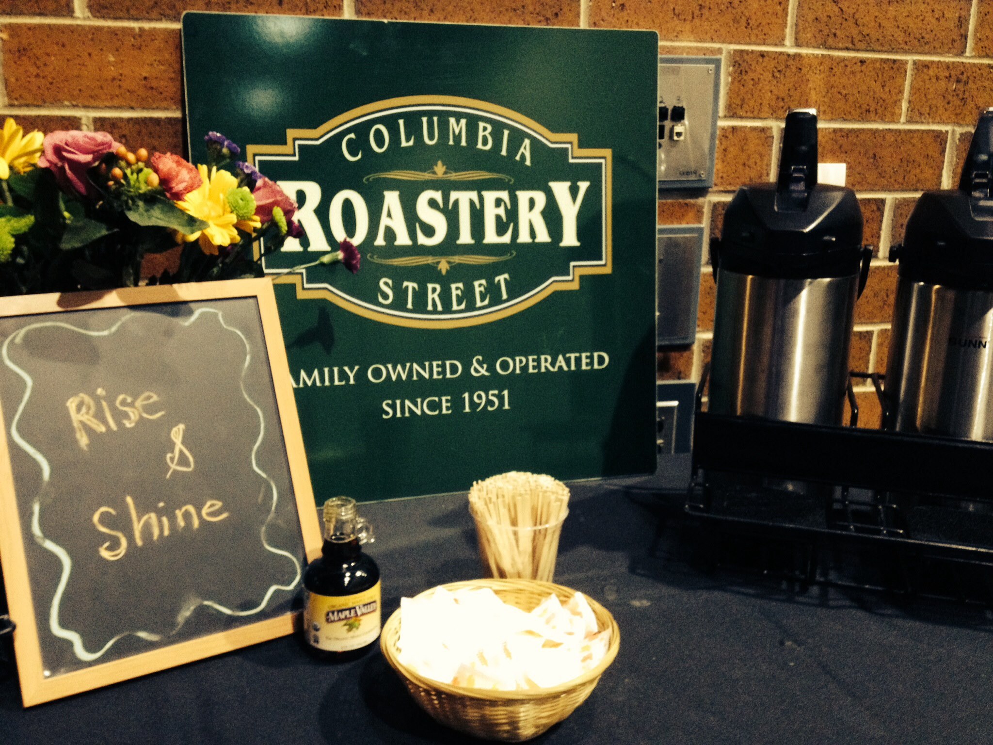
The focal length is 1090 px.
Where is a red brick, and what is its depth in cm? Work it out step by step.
Pixel: (815, 86)
Edges: (730, 81), (903, 89)
Span in the image = √((903 - 730)² + (89 - 81)²) = 173 px
Physical span ≈ 23.6 cm
Depth = focal length · physical span / span in the image = 1090 · 23.6 / 173 = 148.7 cm
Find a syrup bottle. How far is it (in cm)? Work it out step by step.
Pixel: (343, 588)
Edges: (339, 659), (344, 497)
Span in the image = √((344 - 339)² + (659 - 497)²) = 162 px
Physical span ≈ 15.5 cm
Depth = focal length · physical span / span in the image = 1090 · 15.5 / 162 = 104.3 cm
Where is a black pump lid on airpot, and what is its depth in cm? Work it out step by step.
Pixel: (792, 218)
Edges: (773, 275), (816, 112)
Span in the image = √((816 - 773)² + (275 - 112)²) = 169 px
Physical span ≈ 18.1 cm
Depth = focal length · physical span / span in the image = 1090 · 18.1 / 169 = 116.7 cm
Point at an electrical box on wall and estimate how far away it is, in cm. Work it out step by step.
Pixel: (687, 120)
Edges: (684, 188), (690, 56)
Span in the image = √((690 - 684)² + (188 - 56)²) = 132 px
Physical span ≈ 17.3 cm
Depth = focal length · physical span / span in the image = 1090 · 17.3 / 132 = 142.9 cm
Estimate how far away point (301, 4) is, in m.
1.304
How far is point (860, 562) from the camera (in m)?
1.214
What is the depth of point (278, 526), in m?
1.088
